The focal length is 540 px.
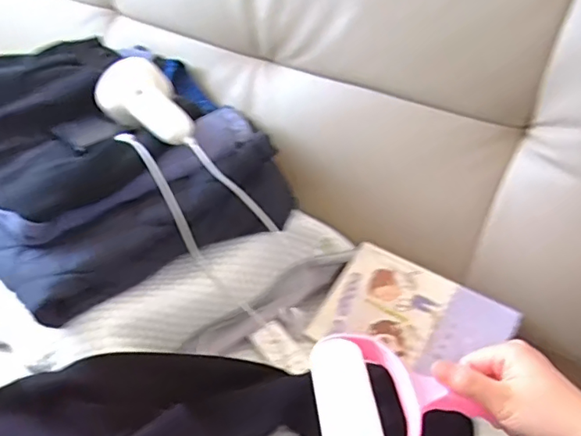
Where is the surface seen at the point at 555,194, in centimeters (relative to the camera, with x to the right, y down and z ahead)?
(27.3, -2.4, 55.8)

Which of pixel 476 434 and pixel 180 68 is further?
pixel 180 68

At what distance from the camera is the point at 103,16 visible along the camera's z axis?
0.98 metres

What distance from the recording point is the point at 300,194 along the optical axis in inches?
28.43

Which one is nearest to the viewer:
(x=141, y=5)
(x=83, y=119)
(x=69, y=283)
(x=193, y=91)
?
(x=69, y=283)

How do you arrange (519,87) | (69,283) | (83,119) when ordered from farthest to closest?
(83,119), (519,87), (69,283)

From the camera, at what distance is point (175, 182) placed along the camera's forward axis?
555mm

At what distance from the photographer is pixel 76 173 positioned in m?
0.55

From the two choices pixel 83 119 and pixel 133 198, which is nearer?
pixel 133 198

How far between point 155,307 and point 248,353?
0.383 feet

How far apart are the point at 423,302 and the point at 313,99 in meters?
0.29

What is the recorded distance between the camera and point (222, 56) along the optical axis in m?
0.83

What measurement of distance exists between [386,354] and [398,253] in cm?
23.3

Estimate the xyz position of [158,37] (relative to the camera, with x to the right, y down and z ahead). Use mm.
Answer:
(-218, -298, 896)

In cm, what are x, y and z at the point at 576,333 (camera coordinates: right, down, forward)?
(31.4, 12.6, 59.2)

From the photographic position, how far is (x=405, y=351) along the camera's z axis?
23.79 inches

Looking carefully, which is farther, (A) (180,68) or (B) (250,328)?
(A) (180,68)

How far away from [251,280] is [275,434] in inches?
7.04

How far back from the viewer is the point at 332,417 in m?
0.41

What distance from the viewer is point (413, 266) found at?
0.65 m

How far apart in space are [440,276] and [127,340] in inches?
14.04

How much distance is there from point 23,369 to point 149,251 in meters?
0.17

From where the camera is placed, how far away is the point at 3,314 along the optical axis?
1.994 feet
